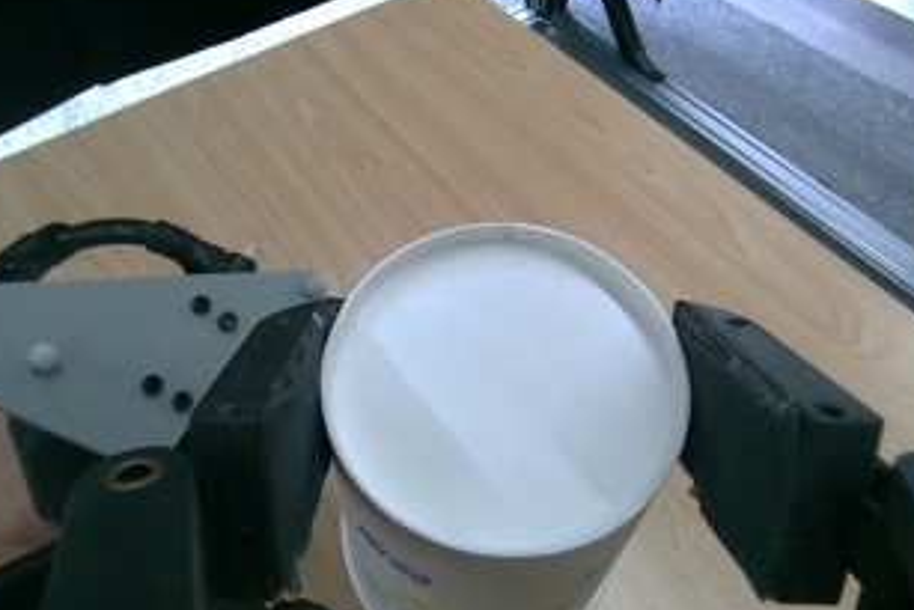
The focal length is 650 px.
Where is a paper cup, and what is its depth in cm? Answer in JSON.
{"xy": [507, 379], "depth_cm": 8.7}
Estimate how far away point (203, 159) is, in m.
0.47
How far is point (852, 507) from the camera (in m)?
0.07
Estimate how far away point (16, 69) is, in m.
1.12
